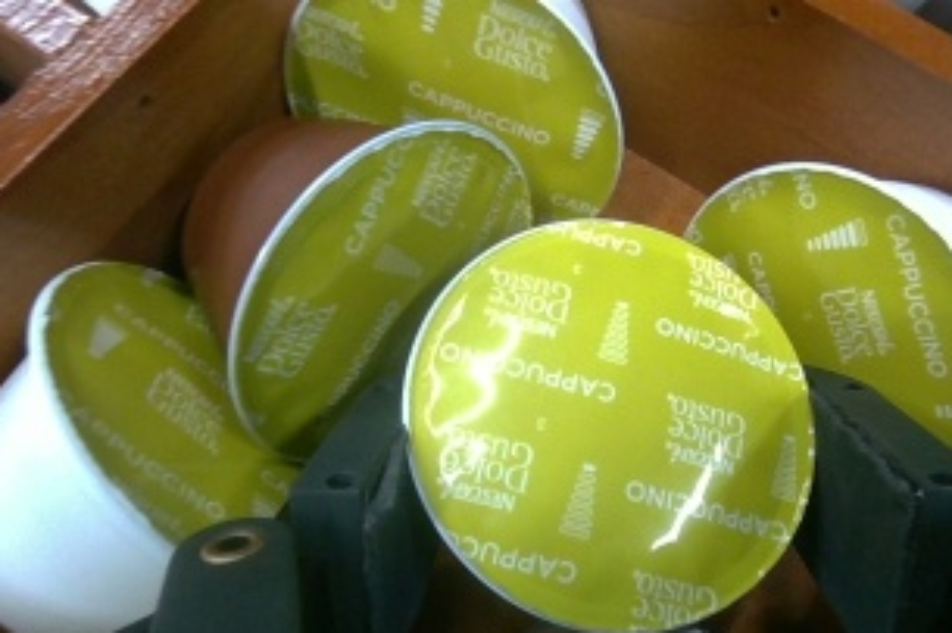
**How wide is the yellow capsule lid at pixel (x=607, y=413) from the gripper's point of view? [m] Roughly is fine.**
0.05 metres

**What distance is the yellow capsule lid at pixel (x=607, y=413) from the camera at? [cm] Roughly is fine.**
7 centimetres

